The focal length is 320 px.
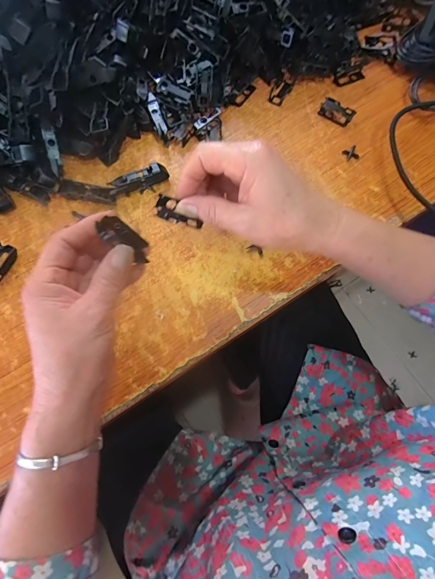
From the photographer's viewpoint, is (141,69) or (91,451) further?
(141,69)

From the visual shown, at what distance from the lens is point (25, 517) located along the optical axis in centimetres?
20.9

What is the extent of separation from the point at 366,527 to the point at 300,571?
55mm

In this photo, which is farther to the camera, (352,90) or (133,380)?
(352,90)

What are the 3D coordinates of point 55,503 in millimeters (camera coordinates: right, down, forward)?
(-109, 144, 218)

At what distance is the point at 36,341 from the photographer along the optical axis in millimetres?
220

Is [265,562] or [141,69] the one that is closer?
[265,562]

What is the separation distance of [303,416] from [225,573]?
0.688 feet

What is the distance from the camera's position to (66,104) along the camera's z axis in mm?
357

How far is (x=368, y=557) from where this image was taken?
0.204 m

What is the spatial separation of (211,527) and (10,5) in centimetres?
57.7

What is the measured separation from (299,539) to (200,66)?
0.479m

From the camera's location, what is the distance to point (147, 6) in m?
0.375

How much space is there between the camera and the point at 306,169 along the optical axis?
36.9 cm

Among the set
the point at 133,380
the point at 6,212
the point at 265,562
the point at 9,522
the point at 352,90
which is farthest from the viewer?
the point at 352,90

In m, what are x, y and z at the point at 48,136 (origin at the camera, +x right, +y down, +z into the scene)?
(-0.183, -0.166, 0.351)

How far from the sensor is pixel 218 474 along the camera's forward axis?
16.57 inches

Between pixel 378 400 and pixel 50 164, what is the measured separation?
50.3 centimetres

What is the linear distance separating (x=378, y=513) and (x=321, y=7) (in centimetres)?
51.1

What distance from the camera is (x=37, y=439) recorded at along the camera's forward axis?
0.213m

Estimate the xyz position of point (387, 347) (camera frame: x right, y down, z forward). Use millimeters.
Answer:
(467, 160, 891)

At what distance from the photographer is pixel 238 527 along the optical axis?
28.8 cm

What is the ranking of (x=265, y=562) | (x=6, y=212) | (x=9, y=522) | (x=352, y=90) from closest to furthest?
(x=9, y=522), (x=265, y=562), (x=6, y=212), (x=352, y=90)
